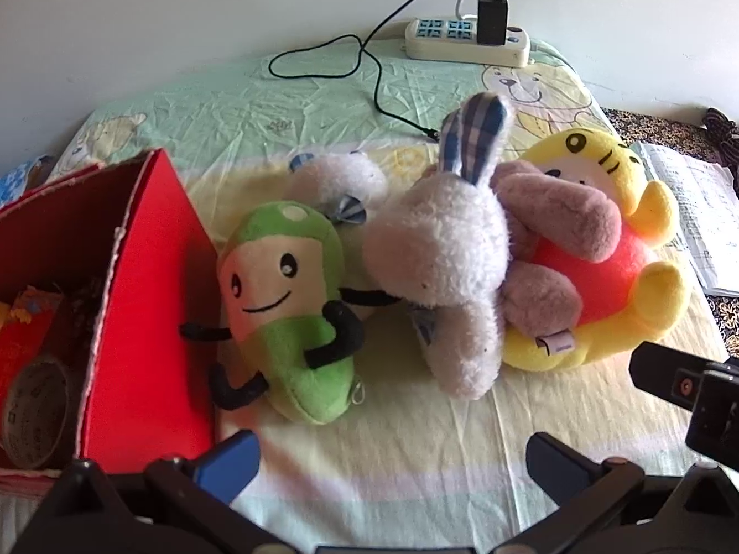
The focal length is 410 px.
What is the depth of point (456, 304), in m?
0.202
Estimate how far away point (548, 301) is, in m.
0.213
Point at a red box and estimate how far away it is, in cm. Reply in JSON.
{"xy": [124, 225], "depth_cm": 17.0}
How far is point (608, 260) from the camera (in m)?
0.217
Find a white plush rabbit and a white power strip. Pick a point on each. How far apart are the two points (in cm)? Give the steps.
White plush rabbit: pixel (437, 245), depth ≈ 18.3 cm
White power strip: pixel (440, 37), depth ≈ 44.2 cm
Gap across the image ≈ 35.5 cm
Depth gap = 44.2 - 18.3 = 25.9 cm
Total distance = √(gap across the image² + depth gap²) = √(35.5² + 25.9²) = 43.9 cm
